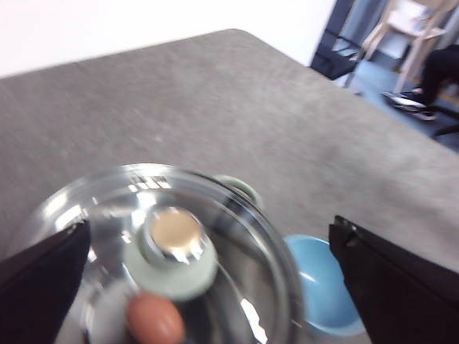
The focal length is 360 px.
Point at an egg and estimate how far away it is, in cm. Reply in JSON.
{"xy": [155, 321], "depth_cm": 32.1}
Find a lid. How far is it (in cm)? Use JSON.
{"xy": [111, 204], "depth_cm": 36.0}
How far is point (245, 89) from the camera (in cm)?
82.0
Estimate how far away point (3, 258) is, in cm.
41.8
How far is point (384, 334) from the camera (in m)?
0.101
